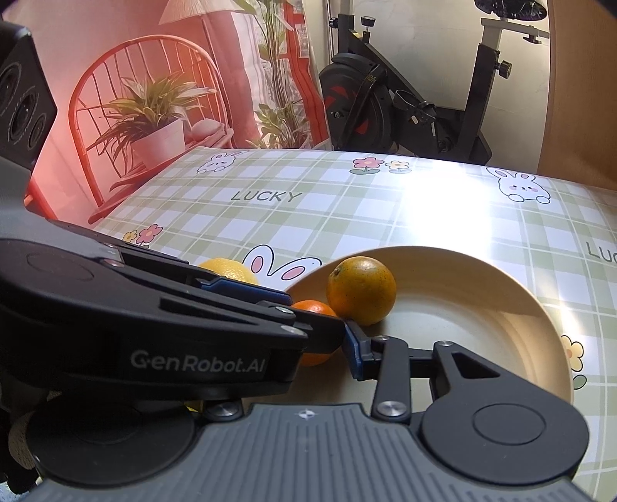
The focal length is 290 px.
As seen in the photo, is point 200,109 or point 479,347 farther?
point 200,109

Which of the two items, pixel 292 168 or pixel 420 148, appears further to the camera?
pixel 420 148

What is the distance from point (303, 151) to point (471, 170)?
0.804 ft

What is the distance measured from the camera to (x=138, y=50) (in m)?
0.45

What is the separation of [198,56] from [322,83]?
2.184 feet

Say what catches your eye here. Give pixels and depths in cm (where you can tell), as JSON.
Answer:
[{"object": "plate", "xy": [501, 278], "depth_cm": 15.3}, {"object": "tangerine", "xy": [314, 357]}, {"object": "potted plant", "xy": [154, 128], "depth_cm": 56.0}]

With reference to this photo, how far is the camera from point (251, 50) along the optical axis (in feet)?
2.22

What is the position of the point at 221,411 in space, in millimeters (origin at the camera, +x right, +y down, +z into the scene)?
(-20, 36, 58)

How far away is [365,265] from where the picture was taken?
165 mm

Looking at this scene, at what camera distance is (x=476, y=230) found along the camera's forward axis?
0.23m

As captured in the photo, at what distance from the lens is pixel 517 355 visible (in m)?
0.13

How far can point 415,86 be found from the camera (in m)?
1.06

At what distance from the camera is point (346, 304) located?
161 millimetres

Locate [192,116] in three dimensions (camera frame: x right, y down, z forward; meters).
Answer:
(-0.281, -0.343, 0.612)

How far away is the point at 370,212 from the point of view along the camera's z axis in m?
0.27

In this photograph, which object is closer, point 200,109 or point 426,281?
point 426,281

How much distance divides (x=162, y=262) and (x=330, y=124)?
122.2 cm

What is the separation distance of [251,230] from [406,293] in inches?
6.61
